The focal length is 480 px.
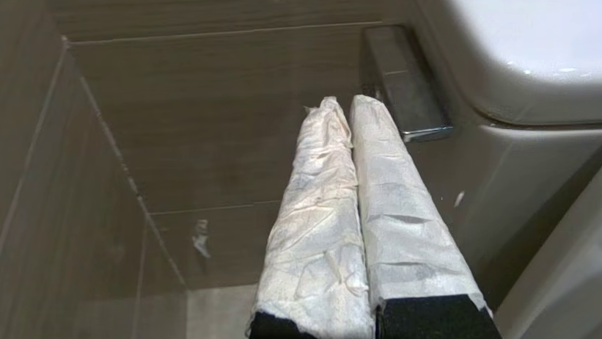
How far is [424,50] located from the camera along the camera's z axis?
0.25m

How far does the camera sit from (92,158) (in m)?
0.48

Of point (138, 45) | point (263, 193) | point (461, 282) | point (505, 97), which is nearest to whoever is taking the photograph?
point (461, 282)

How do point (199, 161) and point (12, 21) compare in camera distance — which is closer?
point (12, 21)

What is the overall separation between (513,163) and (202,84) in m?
0.35

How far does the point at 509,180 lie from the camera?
0.717 feet

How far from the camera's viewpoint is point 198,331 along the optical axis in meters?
0.85

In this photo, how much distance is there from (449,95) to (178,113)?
0.37 metres

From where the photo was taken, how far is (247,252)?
2.618 feet

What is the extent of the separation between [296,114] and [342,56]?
9.5 cm

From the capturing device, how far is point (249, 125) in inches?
21.72

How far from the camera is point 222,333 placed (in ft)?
2.79

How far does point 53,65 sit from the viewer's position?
399 mm

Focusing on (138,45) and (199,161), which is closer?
(138,45)

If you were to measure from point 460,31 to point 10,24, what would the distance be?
307 millimetres

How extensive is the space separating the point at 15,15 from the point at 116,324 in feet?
1.08

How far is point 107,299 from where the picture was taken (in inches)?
19.50

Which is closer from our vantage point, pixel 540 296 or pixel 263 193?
pixel 540 296

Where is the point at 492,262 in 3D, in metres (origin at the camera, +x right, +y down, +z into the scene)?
(0.111, 0.054, 0.280)

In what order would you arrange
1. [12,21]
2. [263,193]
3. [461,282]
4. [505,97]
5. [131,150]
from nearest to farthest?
1. [461,282]
2. [505,97]
3. [12,21]
4. [131,150]
5. [263,193]

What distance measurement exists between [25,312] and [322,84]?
0.34m

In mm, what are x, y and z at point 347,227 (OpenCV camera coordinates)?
(8, 11, 88)

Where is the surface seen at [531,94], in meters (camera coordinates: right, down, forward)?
(0.090, -0.029, 0.182)
